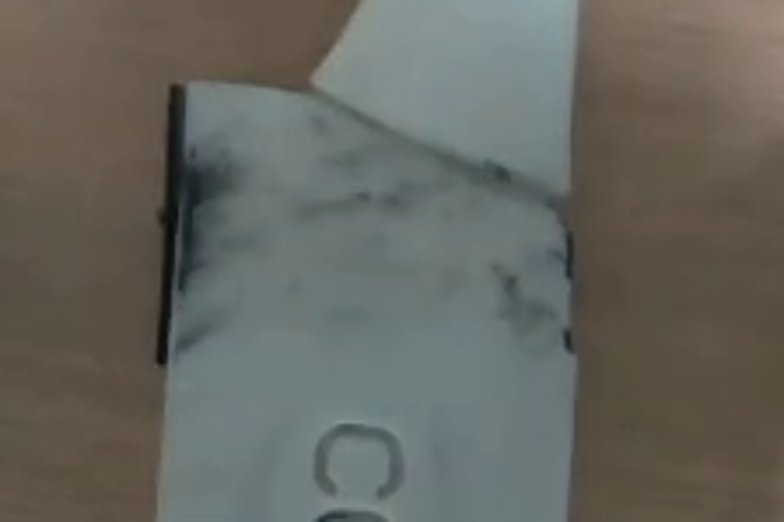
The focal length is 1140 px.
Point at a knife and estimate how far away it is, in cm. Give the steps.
Location: (365, 320)
Endpoints: (165, 217), (567, 246)
Span in pixels = √((567 - 165)² + (246 - 217)²) = 403 px
Real span ≈ 4.2 cm
Depth = focal length × real span / span in pixels = 1140 × 4.2 / 403 = 11.9 cm
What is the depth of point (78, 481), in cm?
14.3
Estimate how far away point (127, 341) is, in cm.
14.3
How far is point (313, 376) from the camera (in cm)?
11.7
